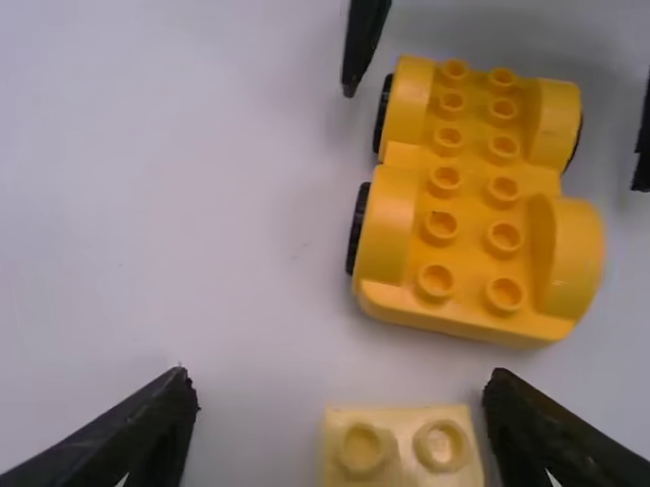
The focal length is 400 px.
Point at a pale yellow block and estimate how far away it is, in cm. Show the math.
Pixel: (405, 446)
Opposite edges: (320, 445), (478, 445)
Size in the image = 478 − 320 = 158 px
Real size ≈ 3.2 cm
Depth = focal length × real size ÷ size in the image = 400 × 3.2 ÷ 158 = 8.1 cm
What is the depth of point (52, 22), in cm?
18.2
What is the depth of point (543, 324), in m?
0.093
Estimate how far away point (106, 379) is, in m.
0.103
